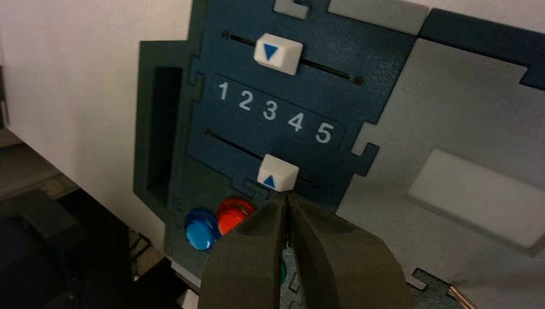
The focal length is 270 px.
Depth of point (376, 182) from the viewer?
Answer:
about 5.1 inches
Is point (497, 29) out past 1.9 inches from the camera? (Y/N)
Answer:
Y
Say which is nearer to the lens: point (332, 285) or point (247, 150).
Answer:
point (332, 285)
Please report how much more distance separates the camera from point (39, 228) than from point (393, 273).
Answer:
about 7.8 inches
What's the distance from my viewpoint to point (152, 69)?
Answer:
about 6.7 inches
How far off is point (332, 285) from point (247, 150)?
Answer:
about 3.9 inches
